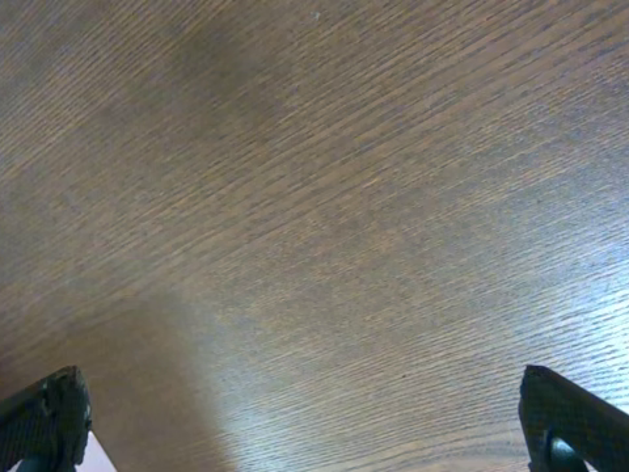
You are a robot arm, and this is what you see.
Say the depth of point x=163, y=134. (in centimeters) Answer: 22.1
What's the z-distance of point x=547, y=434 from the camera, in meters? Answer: 0.086
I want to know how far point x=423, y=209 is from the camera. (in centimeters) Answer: 20.6
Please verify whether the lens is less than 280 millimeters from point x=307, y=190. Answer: yes
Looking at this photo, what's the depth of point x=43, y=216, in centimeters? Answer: 25.1
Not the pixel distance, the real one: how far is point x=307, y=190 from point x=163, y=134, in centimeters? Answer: 8.3
